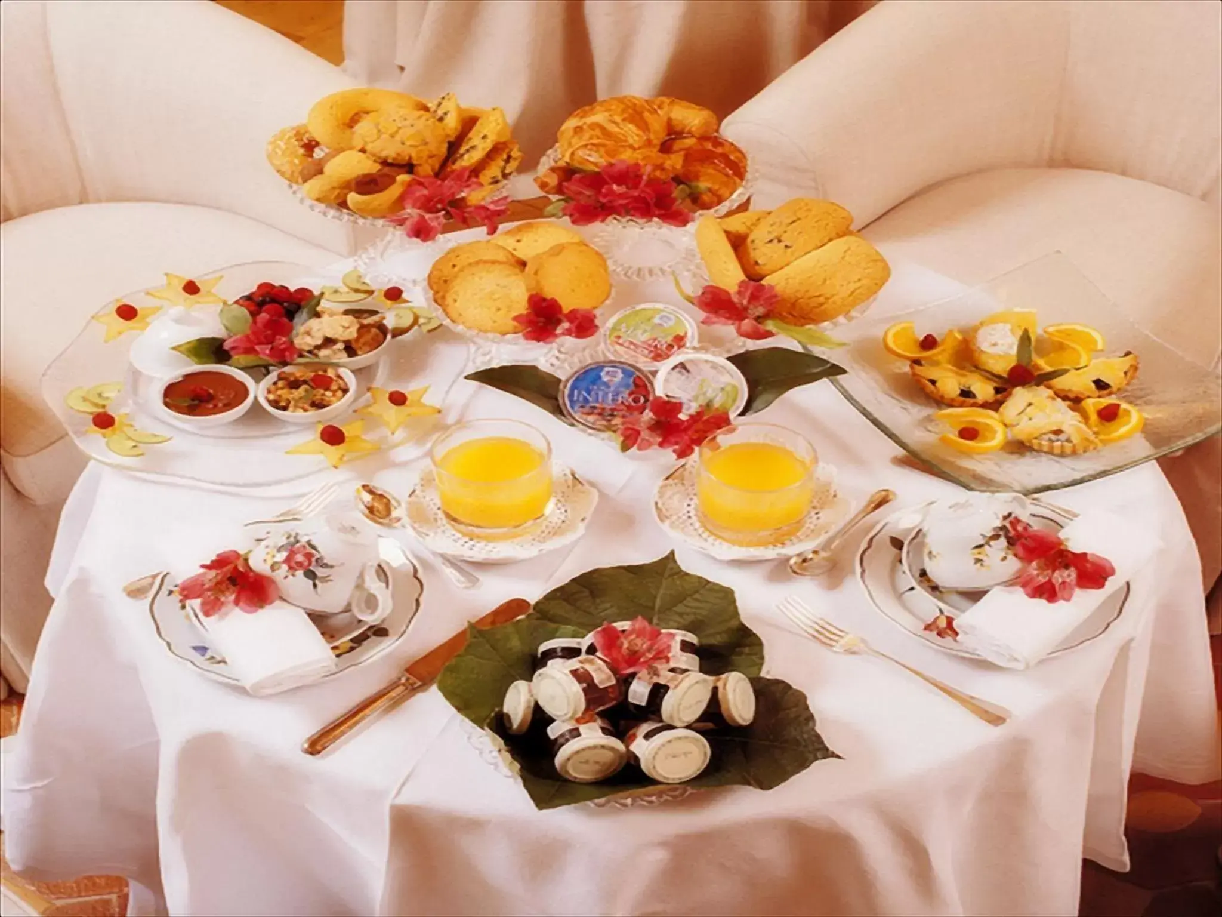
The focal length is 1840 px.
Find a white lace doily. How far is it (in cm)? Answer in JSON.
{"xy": [522, 548], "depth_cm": 138.6}
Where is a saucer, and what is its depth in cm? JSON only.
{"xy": [707, 543], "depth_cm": 139.1}
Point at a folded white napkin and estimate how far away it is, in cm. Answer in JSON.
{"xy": [1045, 620], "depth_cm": 129.4}
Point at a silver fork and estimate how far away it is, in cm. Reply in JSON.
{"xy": [863, 647], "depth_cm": 132.2}
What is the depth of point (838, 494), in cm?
145.1
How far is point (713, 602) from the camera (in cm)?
130.9
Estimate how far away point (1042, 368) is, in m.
1.55
